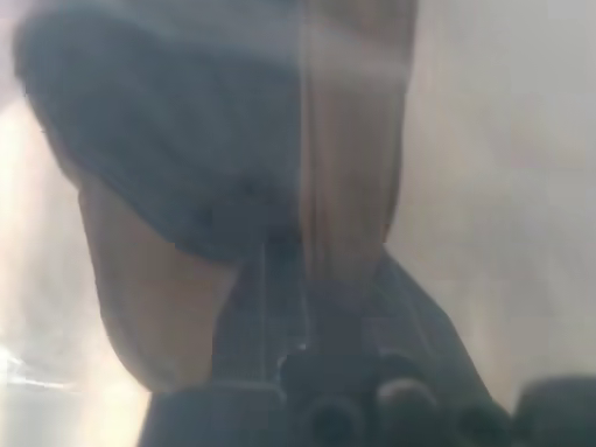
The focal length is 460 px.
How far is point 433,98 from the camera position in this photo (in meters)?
0.11

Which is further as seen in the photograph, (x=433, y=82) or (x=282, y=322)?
(x=433, y=82)

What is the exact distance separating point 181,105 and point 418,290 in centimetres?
7.8

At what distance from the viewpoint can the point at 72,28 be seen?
0.12 m

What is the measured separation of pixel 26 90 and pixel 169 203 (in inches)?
2.33

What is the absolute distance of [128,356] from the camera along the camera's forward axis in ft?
0.39

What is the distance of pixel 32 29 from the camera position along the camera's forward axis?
5.05 inches

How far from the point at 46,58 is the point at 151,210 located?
0.06 m

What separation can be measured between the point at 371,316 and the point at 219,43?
8.3 cm

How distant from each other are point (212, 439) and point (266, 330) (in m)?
0.02

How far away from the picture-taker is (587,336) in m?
0.11

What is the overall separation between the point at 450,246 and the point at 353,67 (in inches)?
1.76

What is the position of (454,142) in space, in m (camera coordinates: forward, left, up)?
(0.119, -0.040, 0.021)

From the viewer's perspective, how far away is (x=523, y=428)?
51 mm

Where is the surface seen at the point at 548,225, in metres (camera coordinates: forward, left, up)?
(0.119, -0.064, -0.001)

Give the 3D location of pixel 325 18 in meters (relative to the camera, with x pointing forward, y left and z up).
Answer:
(0.103, -0.006, 0.046)

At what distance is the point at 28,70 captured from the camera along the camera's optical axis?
12.8 cm

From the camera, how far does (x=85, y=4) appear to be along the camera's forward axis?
0.410 ft

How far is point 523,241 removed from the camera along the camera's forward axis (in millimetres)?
121

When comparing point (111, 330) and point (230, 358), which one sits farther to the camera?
point (111, 330)

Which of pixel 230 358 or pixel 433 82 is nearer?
pixel 230 358
